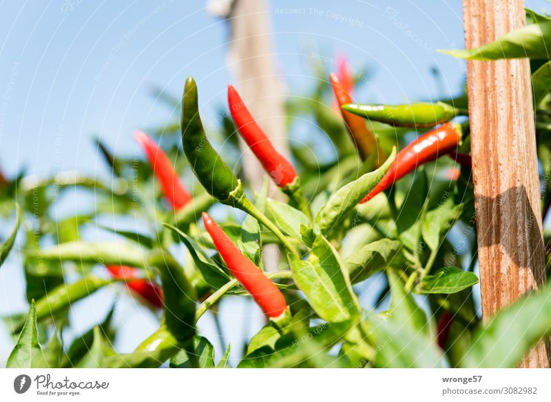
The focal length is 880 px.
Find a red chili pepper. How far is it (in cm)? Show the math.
Position in the image: (246, 272)
Edge pixels: (202, 214), (281, 314)
Size in the image = √((281 − 202)² + (314 − 214)²) = 127 px
Physical size ≈ 5.8 cm
Distance from the camera = focal length × physical size / size in the image = 880 × 5.8 / 127 = 40.2 cm
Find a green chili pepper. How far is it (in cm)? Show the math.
Position in the image: (204, 148)
Edge pixels: (186, 81), (223, 201)
Size in the image = √((223 − 186)² + (201 − 81)²) = 126 px
Physical size ≈ 5.4 cm
Distance from the camera = focal length × physical size / size in the image = 880 × 5.4 / 126 = 37.7 cm
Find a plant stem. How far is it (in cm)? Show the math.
Position in the image: (428, 264)
Edge pixels: (420, 280), (437, 247)
Size in the image = √((437 − 420)² + (280 − 247)²) = 37 px
Physical size ≈ 1.8 cm
Distance from the camera = focal length × physical size / size in the image = 880 × 1.8 / 37 = 42.8 cm
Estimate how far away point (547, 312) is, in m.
0.343
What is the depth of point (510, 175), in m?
0.393
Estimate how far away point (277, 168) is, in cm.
44.0
